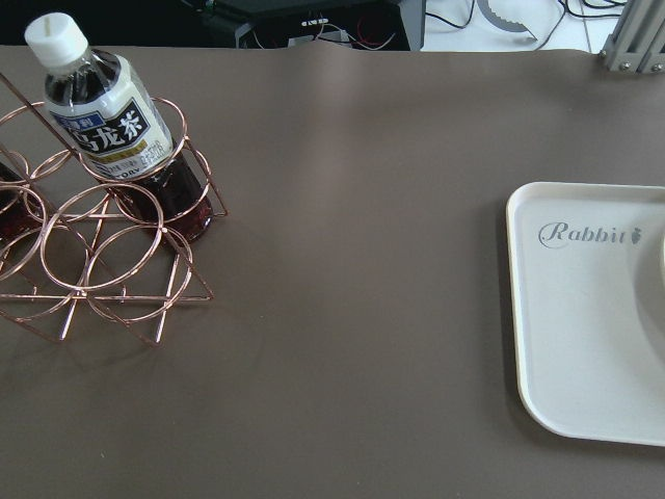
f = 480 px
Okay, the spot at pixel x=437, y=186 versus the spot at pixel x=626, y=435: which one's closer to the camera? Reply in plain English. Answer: The spot at pixel x=626, y=435 is nearer the lens.
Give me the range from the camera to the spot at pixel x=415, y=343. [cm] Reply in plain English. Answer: 39 cm.
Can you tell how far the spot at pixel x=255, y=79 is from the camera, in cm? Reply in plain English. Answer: About 56 cm.
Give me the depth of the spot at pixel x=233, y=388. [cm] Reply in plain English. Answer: The camera is 39 cm from the spot at pixel x=233, y=388.
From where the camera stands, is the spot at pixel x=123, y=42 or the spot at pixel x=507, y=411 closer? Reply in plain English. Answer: The nearer one is the spot at pixel x=507, y=411.
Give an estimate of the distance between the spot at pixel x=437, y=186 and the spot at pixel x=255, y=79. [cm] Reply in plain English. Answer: roughly 25 cm
